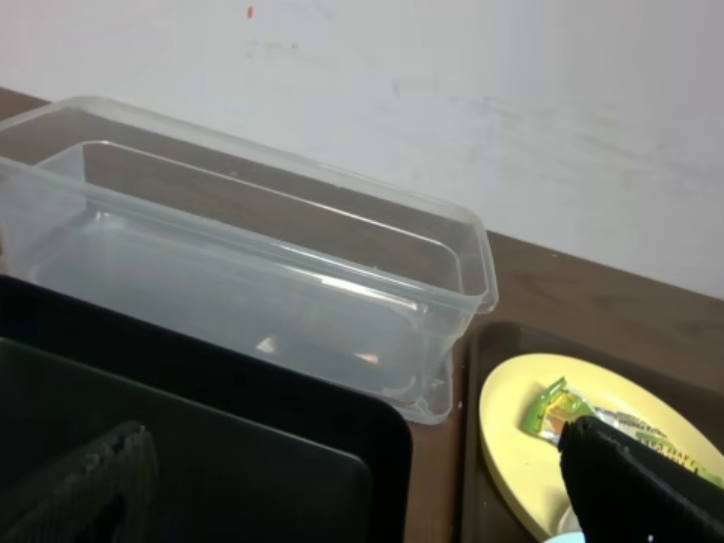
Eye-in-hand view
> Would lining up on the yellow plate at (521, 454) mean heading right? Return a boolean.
true
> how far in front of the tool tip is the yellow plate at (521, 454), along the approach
around 162 millimeters
